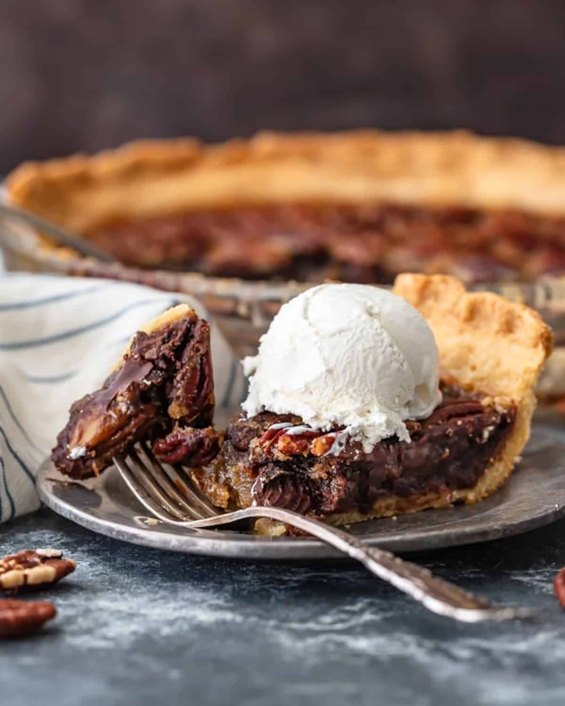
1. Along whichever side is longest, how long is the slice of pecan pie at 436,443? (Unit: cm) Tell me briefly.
Roughly 11.0 cm at its longest.
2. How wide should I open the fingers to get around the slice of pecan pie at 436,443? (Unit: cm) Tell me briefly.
Just about 6.8 cm.
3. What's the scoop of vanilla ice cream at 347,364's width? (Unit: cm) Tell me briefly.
Best guess: 5.8 cm.
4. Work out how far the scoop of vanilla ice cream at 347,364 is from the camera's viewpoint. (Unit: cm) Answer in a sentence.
It's about 51.8 cm away.
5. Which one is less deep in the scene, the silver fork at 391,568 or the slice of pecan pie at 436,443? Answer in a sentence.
The silver fork is closest.
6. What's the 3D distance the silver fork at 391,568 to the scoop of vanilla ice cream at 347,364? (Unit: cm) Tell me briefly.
Roughly 9.1 cm in a straight line.
